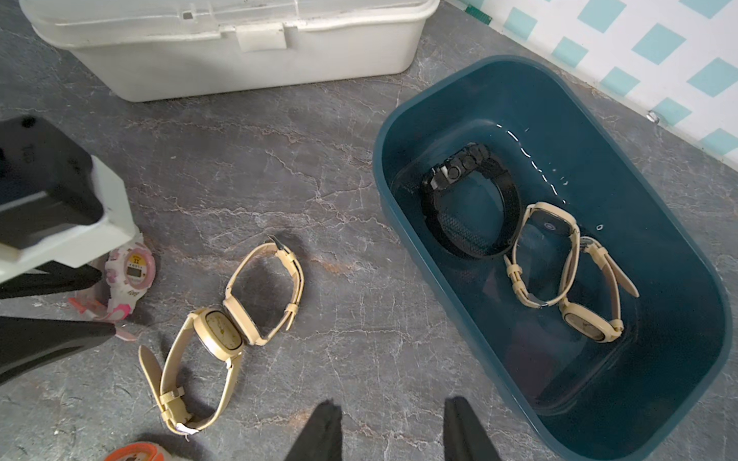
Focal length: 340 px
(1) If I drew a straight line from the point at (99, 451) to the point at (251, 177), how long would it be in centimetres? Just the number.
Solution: 19.2
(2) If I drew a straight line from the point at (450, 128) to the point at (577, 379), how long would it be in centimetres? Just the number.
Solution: 21.2
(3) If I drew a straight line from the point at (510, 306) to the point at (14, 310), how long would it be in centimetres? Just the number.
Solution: 34.8
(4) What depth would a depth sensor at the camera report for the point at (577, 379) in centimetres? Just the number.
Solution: 25.1
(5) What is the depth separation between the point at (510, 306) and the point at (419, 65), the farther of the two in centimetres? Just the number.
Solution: 6.0
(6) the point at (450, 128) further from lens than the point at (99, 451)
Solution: Yes.
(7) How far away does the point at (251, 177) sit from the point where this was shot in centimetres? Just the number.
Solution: 28.0
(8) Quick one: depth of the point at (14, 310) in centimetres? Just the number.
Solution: 24.4
